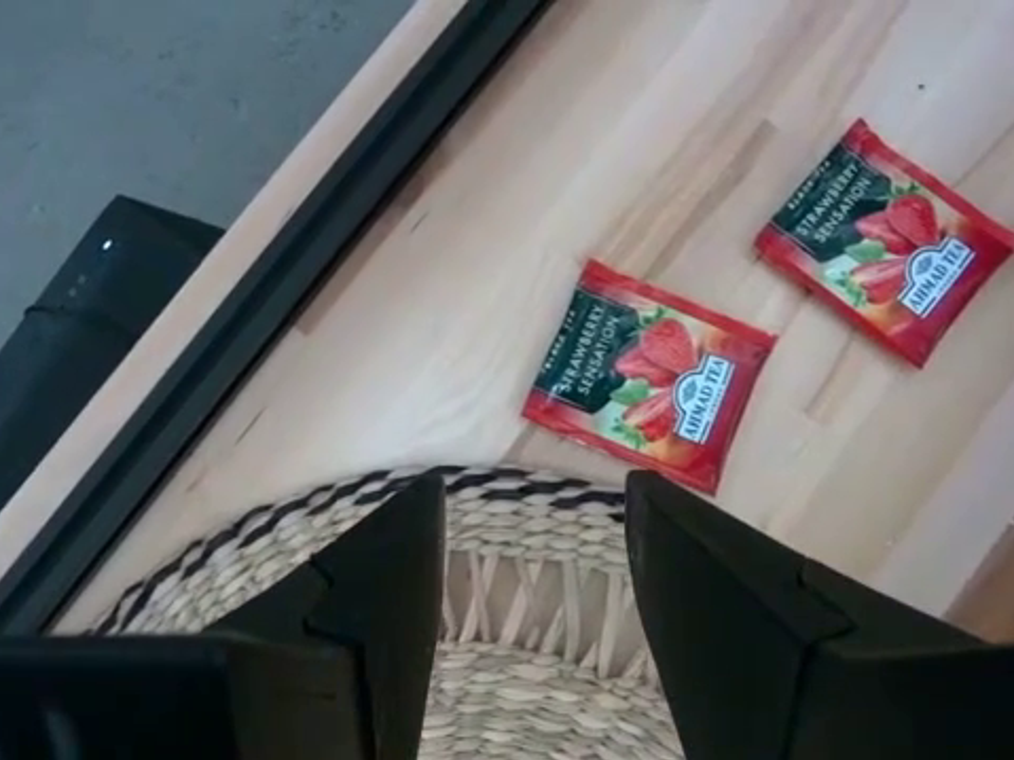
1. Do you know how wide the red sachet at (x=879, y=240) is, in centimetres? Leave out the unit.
7.3
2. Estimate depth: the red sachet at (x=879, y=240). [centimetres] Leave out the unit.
25.0
